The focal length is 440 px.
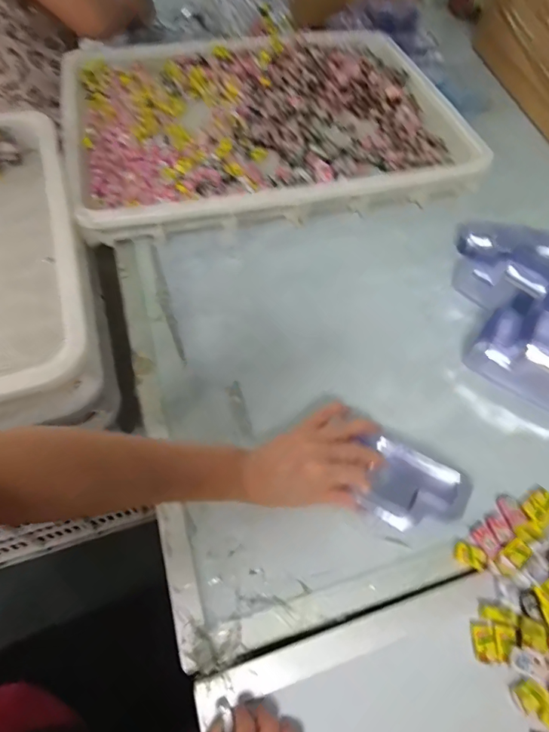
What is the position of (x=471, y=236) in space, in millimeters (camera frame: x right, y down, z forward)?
(293, -192, 650)

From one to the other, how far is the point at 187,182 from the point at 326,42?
503 millimetres

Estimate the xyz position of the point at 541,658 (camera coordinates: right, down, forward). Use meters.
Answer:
(0.217, 0.238, 0.356)

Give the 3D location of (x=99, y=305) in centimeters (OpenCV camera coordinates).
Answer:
(-24.3, -8.4, 60.7)

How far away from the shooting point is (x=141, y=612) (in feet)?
1.692

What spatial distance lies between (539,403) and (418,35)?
911 mm

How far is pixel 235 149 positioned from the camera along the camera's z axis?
721mm

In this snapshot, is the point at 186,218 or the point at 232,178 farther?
the point at 232,178

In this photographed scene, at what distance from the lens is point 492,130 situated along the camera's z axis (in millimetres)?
835

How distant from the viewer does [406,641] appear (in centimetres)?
37.8

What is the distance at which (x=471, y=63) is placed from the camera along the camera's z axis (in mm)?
1002

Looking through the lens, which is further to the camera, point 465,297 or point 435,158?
point 435,158

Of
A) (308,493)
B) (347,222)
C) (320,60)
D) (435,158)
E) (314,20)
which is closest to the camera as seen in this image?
(308,493)

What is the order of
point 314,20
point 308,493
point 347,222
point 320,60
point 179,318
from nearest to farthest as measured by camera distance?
1. point 308,493
2. point 179,318
3. point 347,222
4. point 320,60
5. point 314,20

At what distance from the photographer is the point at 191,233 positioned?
2.133ft

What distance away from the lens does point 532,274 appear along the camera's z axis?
0.544m

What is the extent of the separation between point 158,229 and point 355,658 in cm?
56.9

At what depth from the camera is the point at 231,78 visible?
83.6cm

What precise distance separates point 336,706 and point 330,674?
0.022 m

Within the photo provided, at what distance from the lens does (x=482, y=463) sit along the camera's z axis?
476 mm

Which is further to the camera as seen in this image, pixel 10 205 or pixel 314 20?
pixel 314 20

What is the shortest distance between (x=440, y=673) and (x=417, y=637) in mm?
29

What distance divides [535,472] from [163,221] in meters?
0.554
